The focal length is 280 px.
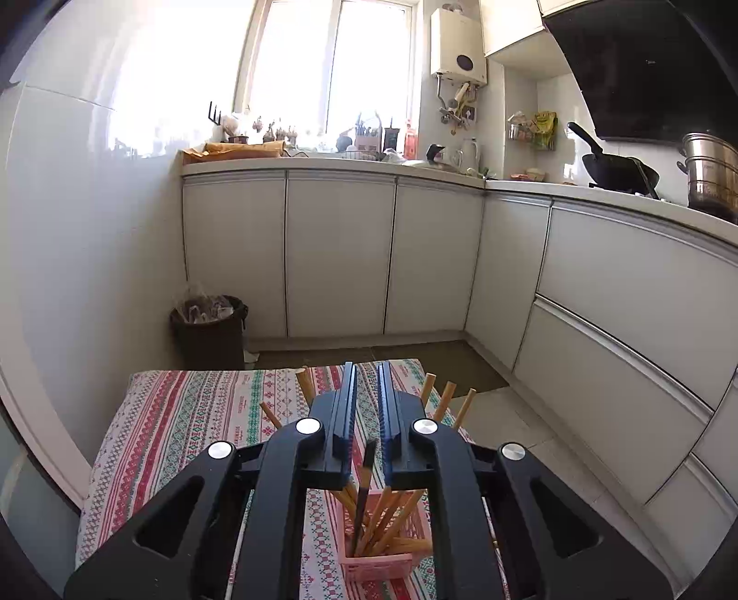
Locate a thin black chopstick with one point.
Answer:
[365, 489]

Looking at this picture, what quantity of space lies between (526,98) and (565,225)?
109.0 centimetres

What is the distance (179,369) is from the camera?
795 mm

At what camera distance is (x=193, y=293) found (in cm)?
88.6

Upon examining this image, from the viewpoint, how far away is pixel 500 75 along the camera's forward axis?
1.08 metres

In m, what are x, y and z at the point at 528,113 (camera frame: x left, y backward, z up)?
(-0.908, -1.157, 1.070)

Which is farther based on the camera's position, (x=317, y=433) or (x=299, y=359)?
(x=299, y=359)

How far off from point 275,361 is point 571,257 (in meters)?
1.10

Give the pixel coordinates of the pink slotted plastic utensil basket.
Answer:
[376,561]

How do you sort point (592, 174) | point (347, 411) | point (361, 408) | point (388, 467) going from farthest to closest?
point (592, 174) > point (361, 408) > point (347, 411) > point (388, 467)

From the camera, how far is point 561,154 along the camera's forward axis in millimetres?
1095

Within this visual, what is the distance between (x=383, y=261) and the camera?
3.472 ft

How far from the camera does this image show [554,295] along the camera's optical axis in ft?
2.43

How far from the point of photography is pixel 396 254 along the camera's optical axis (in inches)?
41.79

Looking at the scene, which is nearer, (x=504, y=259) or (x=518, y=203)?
(x=518, y=203)

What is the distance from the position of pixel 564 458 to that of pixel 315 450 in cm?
93.0

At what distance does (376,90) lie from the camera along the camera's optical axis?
135.0 cm

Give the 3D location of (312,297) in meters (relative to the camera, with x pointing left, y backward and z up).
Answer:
(0.210, -1.050, 0.017)

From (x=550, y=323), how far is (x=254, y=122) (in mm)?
1612
